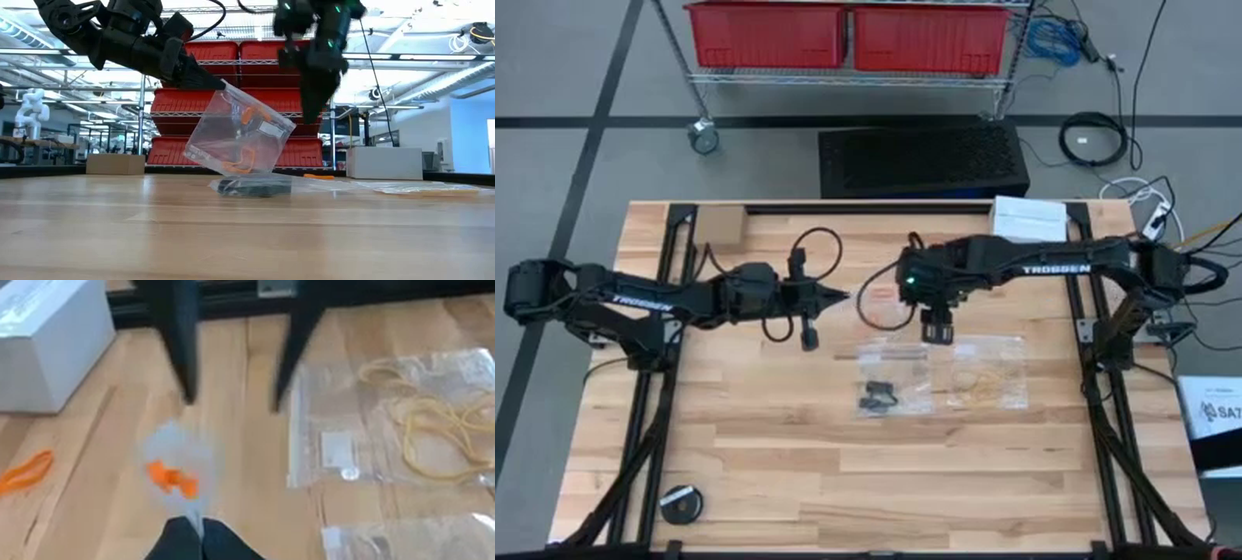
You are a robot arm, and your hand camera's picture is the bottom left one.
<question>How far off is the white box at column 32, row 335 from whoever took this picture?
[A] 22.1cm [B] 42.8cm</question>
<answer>B</answer>
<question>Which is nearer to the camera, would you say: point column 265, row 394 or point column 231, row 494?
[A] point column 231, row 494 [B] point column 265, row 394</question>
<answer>A</answer>
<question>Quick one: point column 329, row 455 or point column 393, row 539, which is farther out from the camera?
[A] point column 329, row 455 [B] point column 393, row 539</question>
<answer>A</answer>
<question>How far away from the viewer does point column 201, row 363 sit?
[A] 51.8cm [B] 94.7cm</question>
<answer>A</answer>
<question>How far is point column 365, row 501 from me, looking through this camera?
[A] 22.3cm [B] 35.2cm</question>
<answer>B</answer>
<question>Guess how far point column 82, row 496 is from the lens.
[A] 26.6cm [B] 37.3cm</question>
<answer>B</answer>
